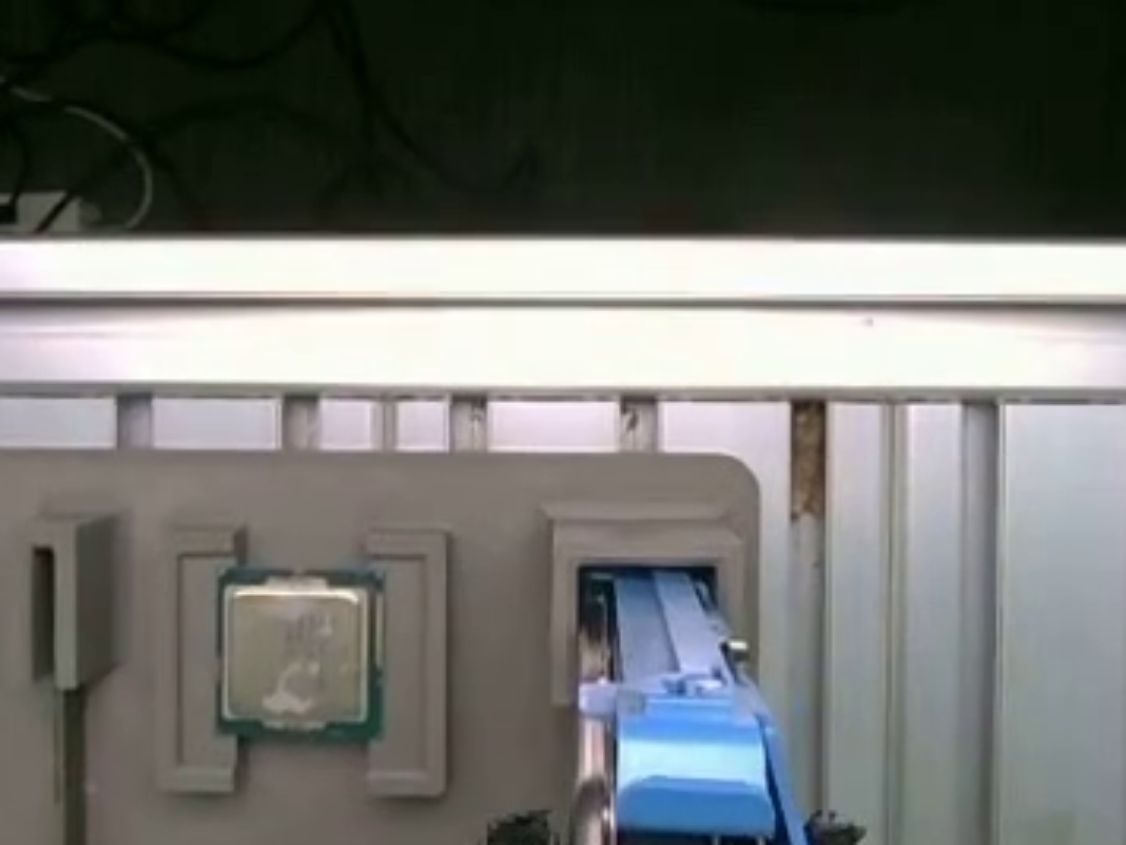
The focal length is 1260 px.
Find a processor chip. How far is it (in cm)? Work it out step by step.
Position in the image: (298, 637)
Edge pixels: (298, 574), (298, 735)
Size in the image = 735 − 574 = 161 px
True size ≈ 3.6 cm
Depth = focal length × true size ÷ size in the image = 1260 × 3.6 ÷ 161 = 28.2 cm
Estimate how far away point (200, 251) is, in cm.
29.7
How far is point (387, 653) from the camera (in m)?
0.280
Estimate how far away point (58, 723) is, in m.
0.277
